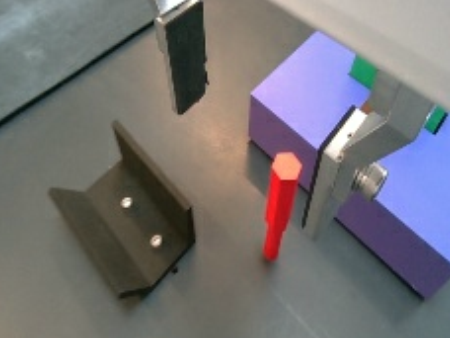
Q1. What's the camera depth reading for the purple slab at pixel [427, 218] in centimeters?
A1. 26.7 cm

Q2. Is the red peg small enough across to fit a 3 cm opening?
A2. Yes

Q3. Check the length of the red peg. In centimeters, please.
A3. 9.3 cm

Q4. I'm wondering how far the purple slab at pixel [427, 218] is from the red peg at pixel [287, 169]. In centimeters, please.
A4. 13.8 cm

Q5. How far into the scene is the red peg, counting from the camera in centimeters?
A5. 23.0 cm

